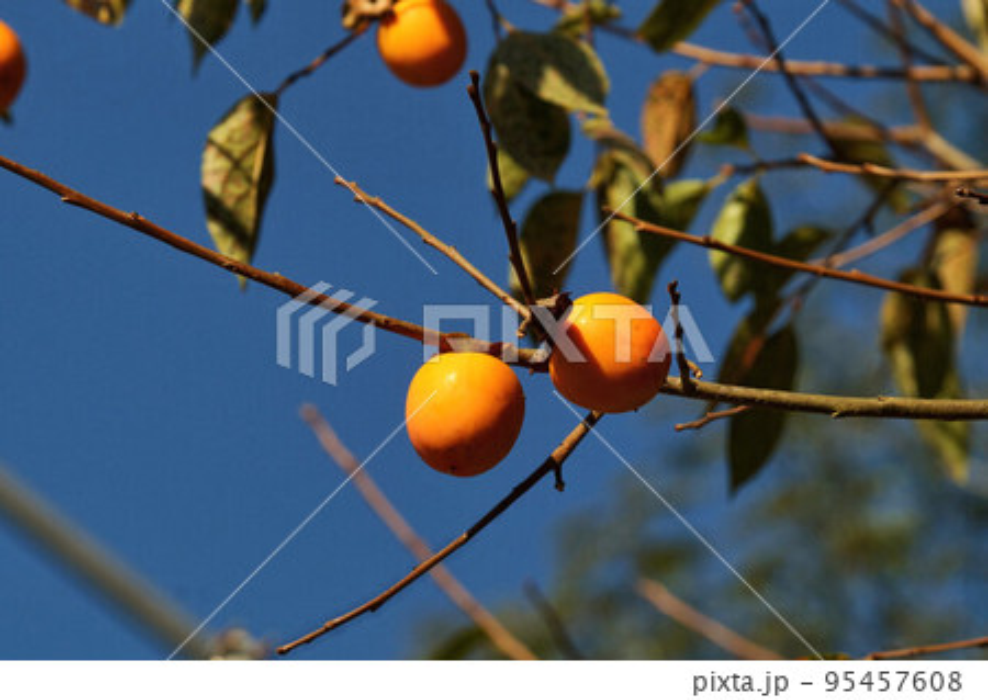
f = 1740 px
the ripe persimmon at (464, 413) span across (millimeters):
63
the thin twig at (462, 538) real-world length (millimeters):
205
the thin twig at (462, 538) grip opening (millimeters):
4
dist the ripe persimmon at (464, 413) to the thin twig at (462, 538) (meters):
0.063
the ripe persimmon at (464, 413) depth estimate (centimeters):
87.5
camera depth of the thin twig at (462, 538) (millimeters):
861
